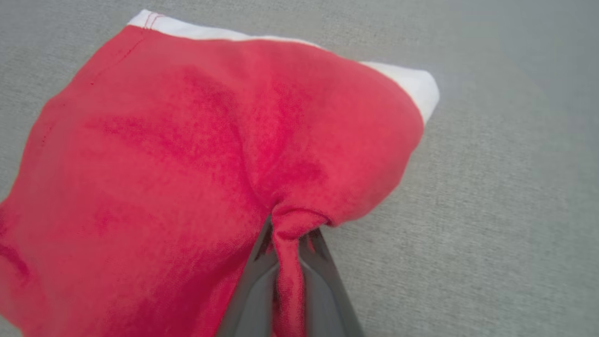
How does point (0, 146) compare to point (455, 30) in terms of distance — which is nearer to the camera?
point (0, 146)

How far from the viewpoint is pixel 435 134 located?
16.1 cm

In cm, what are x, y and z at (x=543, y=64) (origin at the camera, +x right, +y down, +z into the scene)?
(16.6, -7.1, 19.3)

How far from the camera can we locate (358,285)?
12.0 centimetres

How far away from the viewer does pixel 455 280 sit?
12.1 centimetres

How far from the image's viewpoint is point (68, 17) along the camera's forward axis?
22.4 cm

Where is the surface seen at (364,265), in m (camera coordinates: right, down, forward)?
(0.030, 0.045, 0.124)

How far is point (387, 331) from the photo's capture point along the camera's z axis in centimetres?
11.1

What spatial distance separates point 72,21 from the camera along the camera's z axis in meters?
0.221

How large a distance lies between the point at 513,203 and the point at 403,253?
0.066m

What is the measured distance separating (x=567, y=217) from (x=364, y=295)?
0.112m

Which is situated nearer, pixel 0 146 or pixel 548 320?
pixel 548 320

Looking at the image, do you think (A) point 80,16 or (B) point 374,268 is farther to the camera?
(A) point 80,16

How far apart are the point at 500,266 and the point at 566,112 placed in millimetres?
117

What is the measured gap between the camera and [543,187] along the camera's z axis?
0.145 meters

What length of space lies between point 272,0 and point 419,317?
244 millimetres

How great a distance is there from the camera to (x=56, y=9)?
0.233 metres
